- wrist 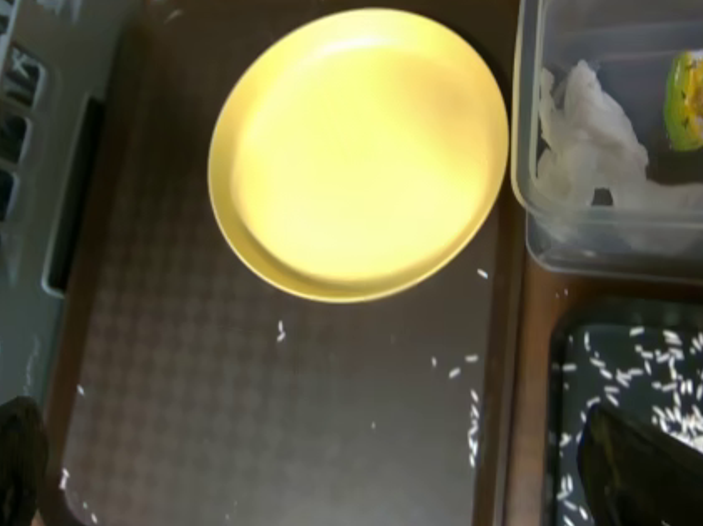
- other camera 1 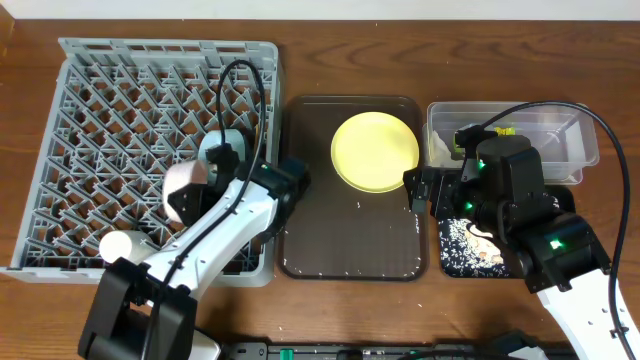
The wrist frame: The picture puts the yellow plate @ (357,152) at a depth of 0.343 m.
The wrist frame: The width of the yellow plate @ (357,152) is 0.190 m.
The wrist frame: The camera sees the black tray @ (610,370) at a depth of 0.270 m.
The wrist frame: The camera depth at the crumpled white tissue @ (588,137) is 0.278 m.
